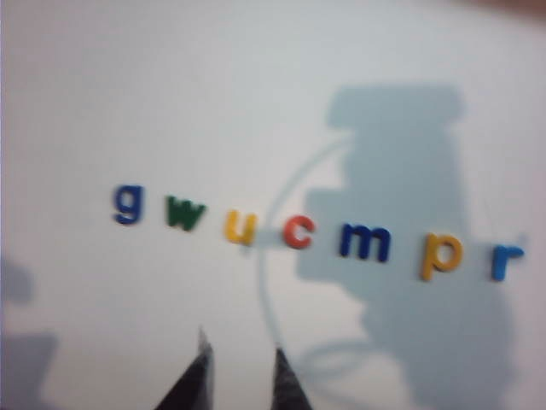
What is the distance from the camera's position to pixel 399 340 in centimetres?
27.2

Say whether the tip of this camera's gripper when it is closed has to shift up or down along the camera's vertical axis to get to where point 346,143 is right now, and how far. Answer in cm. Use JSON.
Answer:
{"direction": "up", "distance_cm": 8.0}

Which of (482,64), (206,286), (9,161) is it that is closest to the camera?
(482,64)

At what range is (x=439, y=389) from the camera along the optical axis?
26.7 centimetres

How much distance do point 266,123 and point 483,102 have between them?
0.490ft

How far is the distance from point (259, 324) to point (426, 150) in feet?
0.573

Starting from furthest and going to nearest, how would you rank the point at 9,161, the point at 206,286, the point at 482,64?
the point at 9,161, the point at 206,286, the point at 482,64

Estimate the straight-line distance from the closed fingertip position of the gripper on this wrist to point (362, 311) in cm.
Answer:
19.8

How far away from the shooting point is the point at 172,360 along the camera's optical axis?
0.310 meters

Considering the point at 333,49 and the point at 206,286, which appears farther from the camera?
the point at 206,286

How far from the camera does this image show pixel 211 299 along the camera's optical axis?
0.993 ft

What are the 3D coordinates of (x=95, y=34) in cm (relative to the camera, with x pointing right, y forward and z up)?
(-15.4, 32.8, 14.2)

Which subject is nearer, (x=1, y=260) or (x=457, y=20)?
(x=457, y=20)

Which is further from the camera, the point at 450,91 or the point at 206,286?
the point at 206,286

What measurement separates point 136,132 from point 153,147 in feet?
0.067

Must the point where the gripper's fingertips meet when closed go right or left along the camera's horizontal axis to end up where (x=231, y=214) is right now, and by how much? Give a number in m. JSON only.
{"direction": "left", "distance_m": 0.027}

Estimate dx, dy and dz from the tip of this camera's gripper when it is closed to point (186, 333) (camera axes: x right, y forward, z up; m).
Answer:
(-0.063, 0.211, -0.065)

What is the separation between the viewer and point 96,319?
1.066ft

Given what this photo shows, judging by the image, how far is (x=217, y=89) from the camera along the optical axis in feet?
0.993

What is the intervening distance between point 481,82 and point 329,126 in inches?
4.09

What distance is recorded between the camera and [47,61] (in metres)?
0.338

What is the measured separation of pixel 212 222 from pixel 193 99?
98 millimetres

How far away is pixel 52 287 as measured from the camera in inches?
13.16

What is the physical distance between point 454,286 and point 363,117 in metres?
0.132

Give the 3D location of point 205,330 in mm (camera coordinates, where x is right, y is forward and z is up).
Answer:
(-57, 304, -99)

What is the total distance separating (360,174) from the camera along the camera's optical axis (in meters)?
0.278

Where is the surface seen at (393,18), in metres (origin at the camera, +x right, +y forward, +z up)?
(0.081, 0.274, 0.130)
